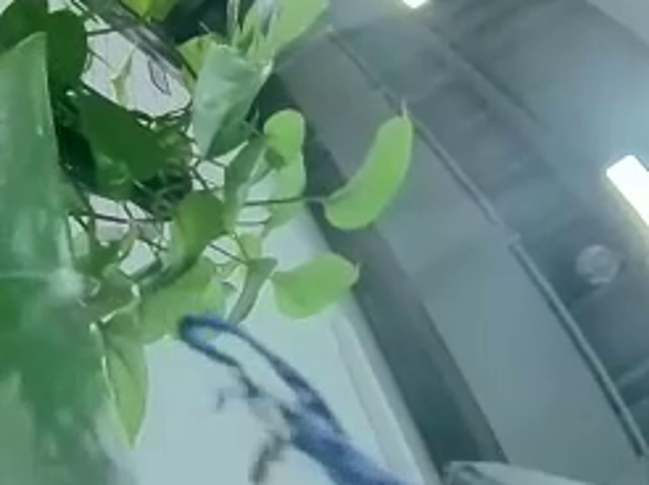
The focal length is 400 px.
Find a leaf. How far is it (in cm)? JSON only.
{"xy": [357, 204], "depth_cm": 49.4}
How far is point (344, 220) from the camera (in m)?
0.508
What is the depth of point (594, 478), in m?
1.510
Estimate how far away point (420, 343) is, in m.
2.359
